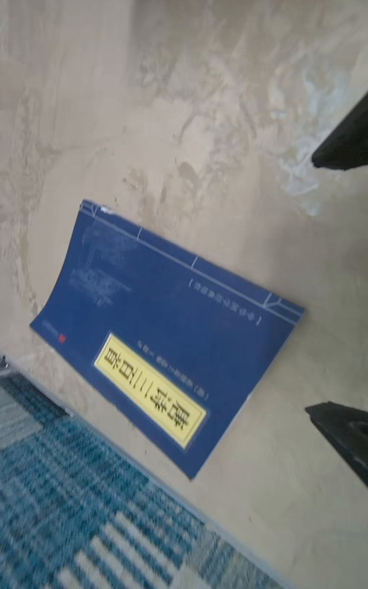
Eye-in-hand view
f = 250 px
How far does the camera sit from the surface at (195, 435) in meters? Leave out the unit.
0.169
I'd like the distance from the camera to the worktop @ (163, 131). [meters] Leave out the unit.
0.175
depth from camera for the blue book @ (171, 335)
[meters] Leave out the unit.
0.175
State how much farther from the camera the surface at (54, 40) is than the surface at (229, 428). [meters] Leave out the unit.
0.067
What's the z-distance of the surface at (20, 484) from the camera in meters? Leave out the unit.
0.256
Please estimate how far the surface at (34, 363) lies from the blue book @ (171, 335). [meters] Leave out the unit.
0.222
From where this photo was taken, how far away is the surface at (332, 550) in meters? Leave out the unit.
0.148
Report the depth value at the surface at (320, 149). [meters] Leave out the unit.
0.082
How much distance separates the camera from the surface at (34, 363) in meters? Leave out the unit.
0.312
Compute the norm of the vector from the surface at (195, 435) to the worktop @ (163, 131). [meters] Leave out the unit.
0.215
